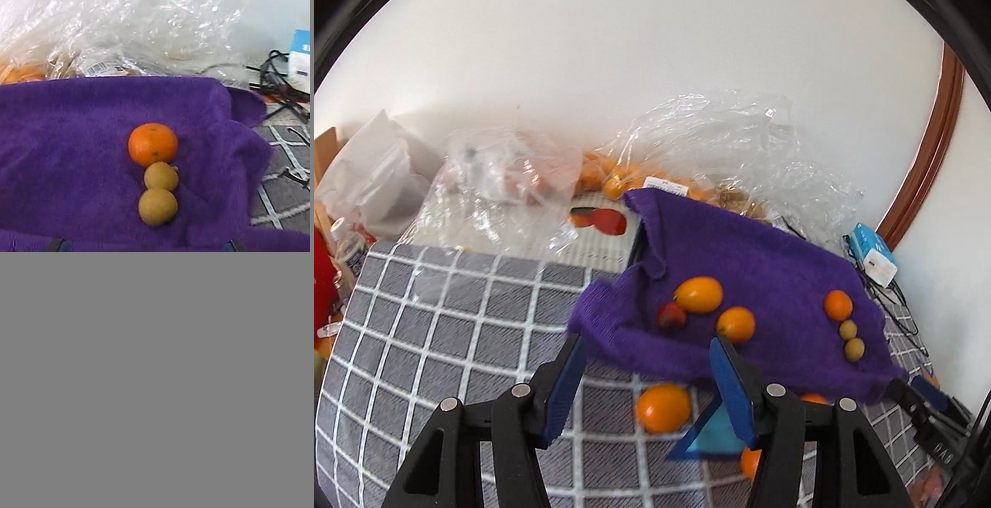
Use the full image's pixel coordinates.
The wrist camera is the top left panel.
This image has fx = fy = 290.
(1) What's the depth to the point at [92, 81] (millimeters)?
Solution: 313 mm from the camera.
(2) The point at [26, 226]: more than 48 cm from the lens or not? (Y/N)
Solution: N.
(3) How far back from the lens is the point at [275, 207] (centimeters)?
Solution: It's about 20.2 cm away.
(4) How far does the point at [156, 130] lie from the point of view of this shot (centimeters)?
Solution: Close to 23.5 cm.
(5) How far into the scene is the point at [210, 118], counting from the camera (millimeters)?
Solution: The depth is 272 mm.
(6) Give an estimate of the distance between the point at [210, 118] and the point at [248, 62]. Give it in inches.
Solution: Straight line: 7.8 in.
